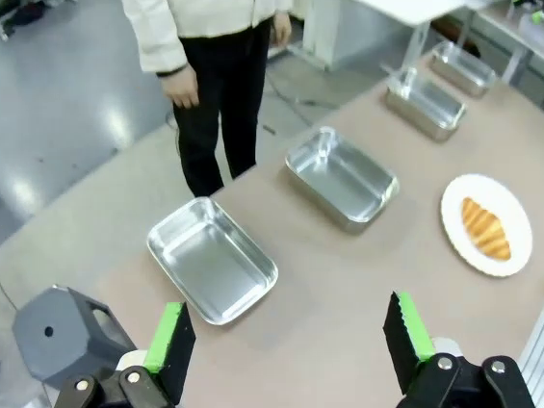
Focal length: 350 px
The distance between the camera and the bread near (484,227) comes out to 55 cm.
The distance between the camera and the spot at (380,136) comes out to 72 cm.
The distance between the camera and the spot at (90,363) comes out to 89 cm.
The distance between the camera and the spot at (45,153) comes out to 185 cm.
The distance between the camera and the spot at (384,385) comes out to 45 cm.
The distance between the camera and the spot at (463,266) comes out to 56 cm.
